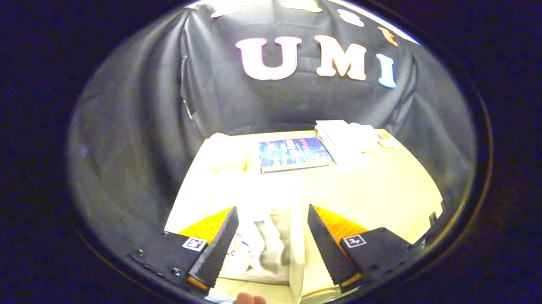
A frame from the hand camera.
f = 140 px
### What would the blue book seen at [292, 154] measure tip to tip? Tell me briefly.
26 cm or so.

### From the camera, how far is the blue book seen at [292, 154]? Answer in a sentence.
The camera is 50 cm from the blue book seen at [292, 154].

